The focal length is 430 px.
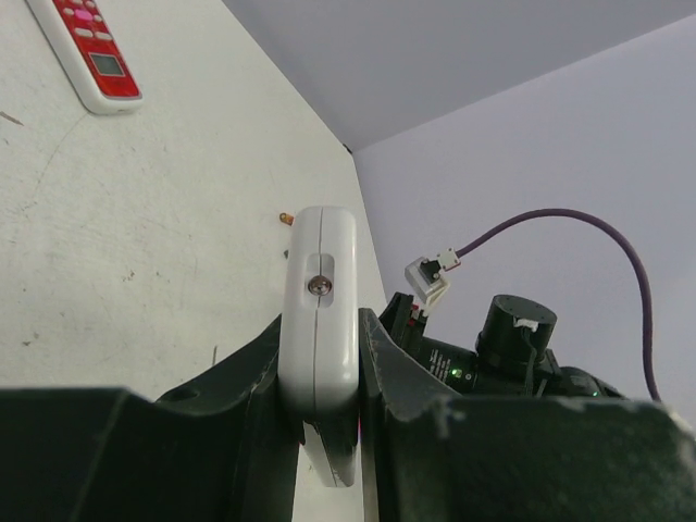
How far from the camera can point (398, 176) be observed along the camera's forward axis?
958 millimetres

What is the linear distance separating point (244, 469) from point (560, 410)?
55 millimetres

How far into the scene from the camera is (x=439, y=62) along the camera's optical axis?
775 mm

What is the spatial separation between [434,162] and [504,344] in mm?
638

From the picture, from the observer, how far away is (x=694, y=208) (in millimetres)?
725

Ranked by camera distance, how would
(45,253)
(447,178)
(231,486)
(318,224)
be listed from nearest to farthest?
(231,486)
(318,224)
(45,253)
(447,178)

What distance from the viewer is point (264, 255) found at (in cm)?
47.0

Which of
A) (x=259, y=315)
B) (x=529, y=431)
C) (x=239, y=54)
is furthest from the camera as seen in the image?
(x=239, y=54)

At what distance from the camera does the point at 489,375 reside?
0.381 metres

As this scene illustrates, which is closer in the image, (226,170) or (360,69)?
(226,170)

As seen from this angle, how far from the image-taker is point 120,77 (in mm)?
314

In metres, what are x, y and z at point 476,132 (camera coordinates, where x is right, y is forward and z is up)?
(0.279, 0.907, 0.285)

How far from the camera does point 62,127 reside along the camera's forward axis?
0.274 meters

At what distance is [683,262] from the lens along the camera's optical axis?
0.715m

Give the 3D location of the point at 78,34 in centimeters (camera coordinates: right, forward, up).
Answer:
(-18.2, 28.8, 15.8)

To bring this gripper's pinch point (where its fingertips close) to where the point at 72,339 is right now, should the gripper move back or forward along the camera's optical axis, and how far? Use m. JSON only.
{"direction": "forward", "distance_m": 0.089}

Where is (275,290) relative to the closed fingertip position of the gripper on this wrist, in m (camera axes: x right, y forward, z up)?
(-0.071, 0.318, -0.010)

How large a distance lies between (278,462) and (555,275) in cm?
79.5

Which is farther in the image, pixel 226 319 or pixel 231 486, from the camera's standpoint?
pixel 226 319

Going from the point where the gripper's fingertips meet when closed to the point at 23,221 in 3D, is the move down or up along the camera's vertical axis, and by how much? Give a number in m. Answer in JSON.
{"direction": "up", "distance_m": 0.042}

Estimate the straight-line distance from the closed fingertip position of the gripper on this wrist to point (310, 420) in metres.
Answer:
0.062

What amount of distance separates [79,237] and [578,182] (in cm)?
82.6

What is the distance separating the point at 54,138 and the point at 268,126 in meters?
0.342

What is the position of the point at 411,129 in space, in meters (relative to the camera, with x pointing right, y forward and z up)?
(0.149, 0.966, 0.307)

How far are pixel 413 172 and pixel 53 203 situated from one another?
0.784 meters

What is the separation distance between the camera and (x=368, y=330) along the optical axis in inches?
4.57

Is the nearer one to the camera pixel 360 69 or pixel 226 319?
pixel 226 319
